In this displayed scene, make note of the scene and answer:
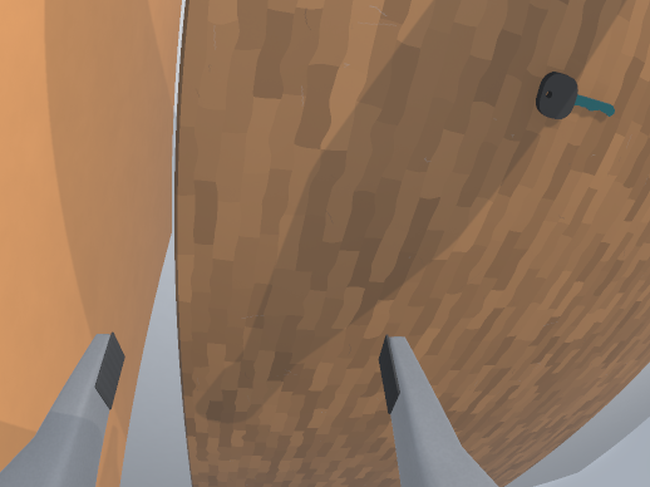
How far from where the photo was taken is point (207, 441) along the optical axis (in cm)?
35.1

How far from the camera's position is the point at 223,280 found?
8.87 inches

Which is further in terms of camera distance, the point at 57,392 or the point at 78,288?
the point at 78,288

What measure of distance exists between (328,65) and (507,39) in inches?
3.29

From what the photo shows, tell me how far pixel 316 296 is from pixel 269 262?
1.53 inches

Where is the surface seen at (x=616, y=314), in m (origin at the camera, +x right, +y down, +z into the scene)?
(0.272, 0.066, 0.316)

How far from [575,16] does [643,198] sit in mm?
150

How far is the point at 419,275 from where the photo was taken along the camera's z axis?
0.796 feet

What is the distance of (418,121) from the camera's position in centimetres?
18.0

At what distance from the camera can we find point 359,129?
7.08 inches

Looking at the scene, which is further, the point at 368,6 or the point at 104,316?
the point at 104,316

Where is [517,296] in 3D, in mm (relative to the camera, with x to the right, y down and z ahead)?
(137, 38, 271)

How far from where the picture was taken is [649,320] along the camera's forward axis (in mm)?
340

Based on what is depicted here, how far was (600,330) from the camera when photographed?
32.7 centimetres

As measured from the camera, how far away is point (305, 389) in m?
0.306

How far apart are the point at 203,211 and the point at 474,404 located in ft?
1.055
